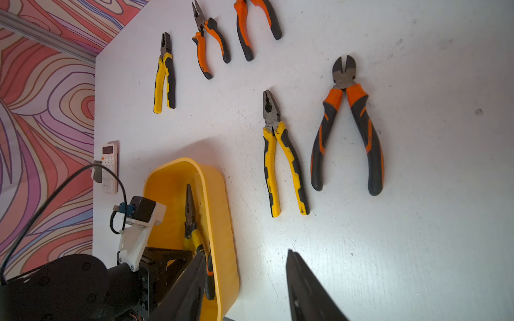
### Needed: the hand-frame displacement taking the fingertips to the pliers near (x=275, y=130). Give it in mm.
Should be 35 millimetres to the right, 7 millimetres up and 189 millimetres forward.

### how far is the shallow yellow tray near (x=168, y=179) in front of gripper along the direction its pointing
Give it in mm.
Roughly 251 millimetres ahead of the tips.

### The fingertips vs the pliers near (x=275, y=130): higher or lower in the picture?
In the picture, the fingertips appear lower than the pliers near (x=275, y=130).

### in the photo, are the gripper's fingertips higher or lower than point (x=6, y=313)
The gripper's fingertips are higher in the photo.

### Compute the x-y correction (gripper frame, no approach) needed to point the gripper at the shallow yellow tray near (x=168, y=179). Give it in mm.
To line the gripper up with the shallow yellow tray near (x=168, y=179) in its own frame, it should move 170 millimetres to the left and 111 millimetres down.

